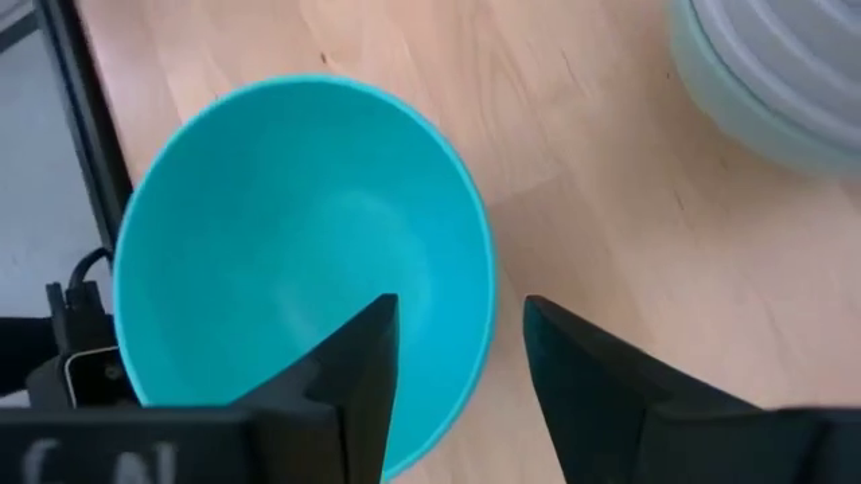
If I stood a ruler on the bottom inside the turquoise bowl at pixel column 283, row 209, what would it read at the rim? 6.5cm.
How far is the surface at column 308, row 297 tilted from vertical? 70 deg.
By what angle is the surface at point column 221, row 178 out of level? 66 deg.
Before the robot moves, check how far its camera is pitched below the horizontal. 77 deg.
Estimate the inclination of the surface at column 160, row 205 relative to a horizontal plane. 74 deg.
